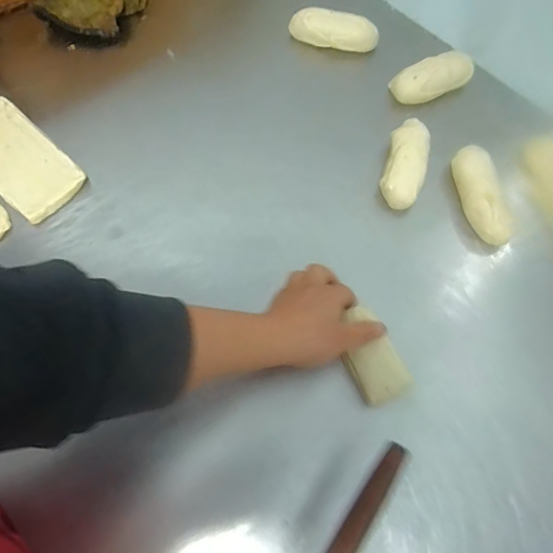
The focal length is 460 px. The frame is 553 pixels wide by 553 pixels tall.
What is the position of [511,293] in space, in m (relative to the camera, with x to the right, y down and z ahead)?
(0.274, 0.020, 0.542)

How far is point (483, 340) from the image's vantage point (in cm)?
52.5

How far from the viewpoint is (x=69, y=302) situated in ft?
0.867

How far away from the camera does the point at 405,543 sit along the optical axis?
46.5cm

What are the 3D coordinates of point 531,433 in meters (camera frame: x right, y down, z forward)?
(0.265, 0.164, 0.483)

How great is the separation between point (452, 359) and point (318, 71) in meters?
0.432

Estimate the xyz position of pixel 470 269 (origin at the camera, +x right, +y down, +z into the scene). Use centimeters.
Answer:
(23.2, -0.8, 55.3)

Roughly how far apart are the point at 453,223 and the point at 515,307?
0.400 ft

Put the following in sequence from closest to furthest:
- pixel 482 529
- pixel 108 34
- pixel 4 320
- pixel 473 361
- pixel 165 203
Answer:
pixel 4 320
pixel 482 529
pixel 473 361
pixel 165 203
pixel 108 34

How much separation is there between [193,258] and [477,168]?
35.6 centimetres

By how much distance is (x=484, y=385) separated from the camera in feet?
1.666

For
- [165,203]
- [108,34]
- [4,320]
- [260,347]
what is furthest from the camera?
[108,34]

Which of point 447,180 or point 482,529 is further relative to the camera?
point 447,180

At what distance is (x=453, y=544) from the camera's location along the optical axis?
0.456 meters

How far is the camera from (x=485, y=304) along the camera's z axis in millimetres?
538

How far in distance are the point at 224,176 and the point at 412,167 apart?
9.22 inches

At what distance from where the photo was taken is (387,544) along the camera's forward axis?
0.469 meters

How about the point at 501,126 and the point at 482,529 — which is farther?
the point at 501,126

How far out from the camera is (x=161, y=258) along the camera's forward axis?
0.548 meters

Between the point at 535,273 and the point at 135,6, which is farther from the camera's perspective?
the point at 135,6

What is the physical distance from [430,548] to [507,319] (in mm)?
257

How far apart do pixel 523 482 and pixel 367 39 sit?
1.911 ft

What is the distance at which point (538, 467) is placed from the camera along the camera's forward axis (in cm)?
47.1
